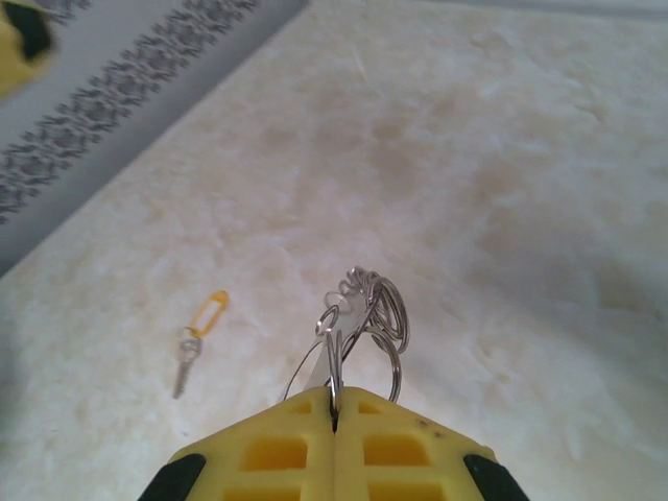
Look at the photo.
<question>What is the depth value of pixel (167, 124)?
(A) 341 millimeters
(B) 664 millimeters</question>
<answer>B</answer>
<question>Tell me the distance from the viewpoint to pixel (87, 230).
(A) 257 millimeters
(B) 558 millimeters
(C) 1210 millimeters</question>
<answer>B</answer>
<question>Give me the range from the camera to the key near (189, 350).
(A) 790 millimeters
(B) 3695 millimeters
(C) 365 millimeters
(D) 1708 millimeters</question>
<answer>C</answer>
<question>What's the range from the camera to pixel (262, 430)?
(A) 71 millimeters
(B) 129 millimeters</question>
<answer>A</answer>
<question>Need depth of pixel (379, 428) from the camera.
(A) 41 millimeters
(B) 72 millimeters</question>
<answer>B</answer>
